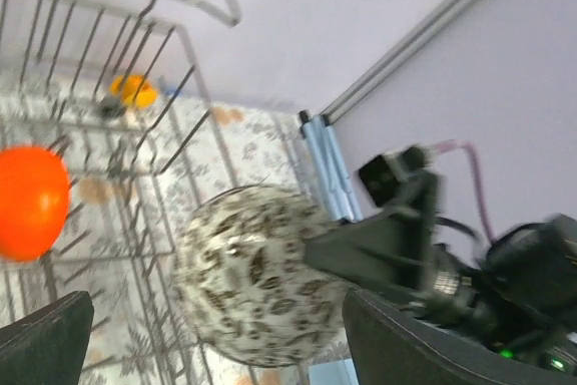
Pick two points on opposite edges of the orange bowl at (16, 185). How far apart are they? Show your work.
Real size: about 10.0 cm
Edge pixels: (14, 147), (14, 260)
Apparent size = 260 - 147 = 113 px
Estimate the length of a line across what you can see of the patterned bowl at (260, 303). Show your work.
Real size: about 11.9 cm
Edge pixels: (244, 186), (272, 366)
Apparent size = sqrt((272 - 244)^2 + (366 - 186)^2) = 182 px
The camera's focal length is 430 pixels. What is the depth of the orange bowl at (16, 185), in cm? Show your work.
Depth = focal length * real size / apparent size = 430 * 10.0 / 113 = 38.1 cm
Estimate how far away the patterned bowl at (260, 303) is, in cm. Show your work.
Depth = focal length * real size / apparent size = 430 * 11.9 / 182 = 28.1 cm
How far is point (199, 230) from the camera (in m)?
0.287
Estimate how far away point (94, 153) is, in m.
0.559
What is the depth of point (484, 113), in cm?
69.9
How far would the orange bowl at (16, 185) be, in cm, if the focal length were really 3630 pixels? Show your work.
Depth = focal length * real size / apparent size = 3630 * 10.0 / 113 = 321.2 cm
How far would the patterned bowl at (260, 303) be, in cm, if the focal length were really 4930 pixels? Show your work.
Depth = focal length * real size / apparent size = 4930 * 11.9 / 182 = 322.3 cm
